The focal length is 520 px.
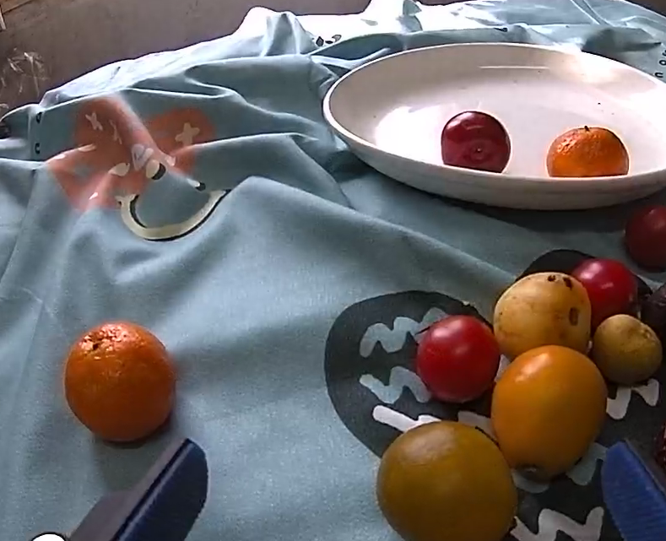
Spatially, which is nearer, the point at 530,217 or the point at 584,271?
the point at 584,271

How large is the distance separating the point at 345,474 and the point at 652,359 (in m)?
0.118

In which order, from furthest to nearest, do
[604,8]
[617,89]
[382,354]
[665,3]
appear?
[665,3] → [604,8] → [617,89] → [382,354]

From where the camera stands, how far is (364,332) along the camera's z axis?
20.7 cm

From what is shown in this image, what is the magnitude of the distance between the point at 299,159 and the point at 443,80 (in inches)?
6.79

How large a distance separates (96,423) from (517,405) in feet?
0.484

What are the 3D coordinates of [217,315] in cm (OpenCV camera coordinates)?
(-5.2, 2.0, 23.0)

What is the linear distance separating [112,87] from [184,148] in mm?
293

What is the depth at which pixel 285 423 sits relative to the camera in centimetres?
18.6

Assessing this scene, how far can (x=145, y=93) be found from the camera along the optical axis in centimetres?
36.4

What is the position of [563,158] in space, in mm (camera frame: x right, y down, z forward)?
(115, -59, 241)

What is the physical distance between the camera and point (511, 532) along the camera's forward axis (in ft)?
0.454

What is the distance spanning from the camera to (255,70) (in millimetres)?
400

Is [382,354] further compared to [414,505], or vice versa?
[382,354]

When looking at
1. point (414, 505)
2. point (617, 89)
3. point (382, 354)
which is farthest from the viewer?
point (617, 89)

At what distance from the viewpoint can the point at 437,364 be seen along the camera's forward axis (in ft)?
0.566

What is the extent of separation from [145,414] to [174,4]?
1059mm

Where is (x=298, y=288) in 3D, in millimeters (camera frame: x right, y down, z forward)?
(-16, 8, 233)

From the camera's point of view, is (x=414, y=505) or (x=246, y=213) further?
(x=246, y=213)

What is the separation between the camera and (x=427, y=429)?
0.456ft

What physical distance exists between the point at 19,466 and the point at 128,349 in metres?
0.075

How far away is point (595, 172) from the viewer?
0.231 meters

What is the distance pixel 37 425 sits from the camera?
189mm
